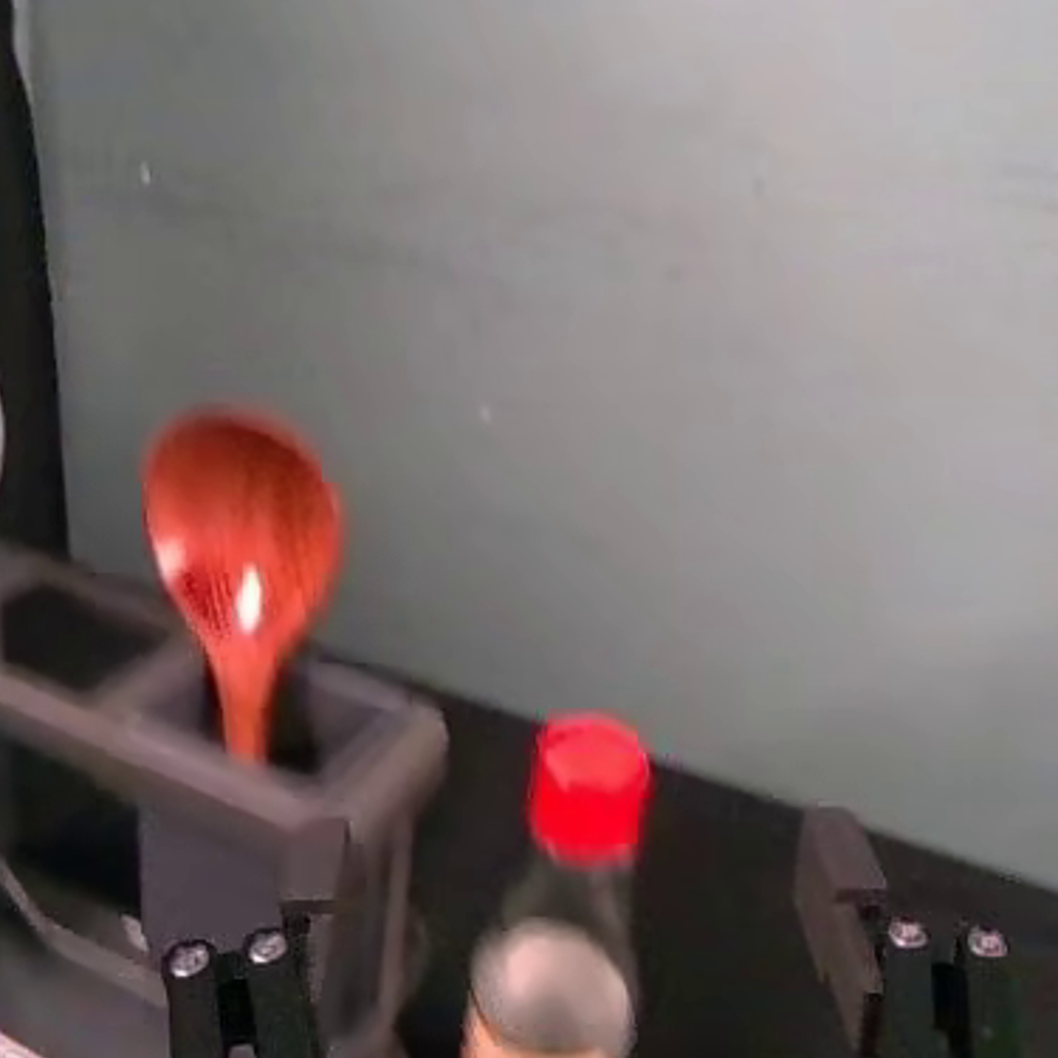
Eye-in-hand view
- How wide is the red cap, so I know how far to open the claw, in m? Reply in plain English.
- Around 0.03 meters, I'd say.
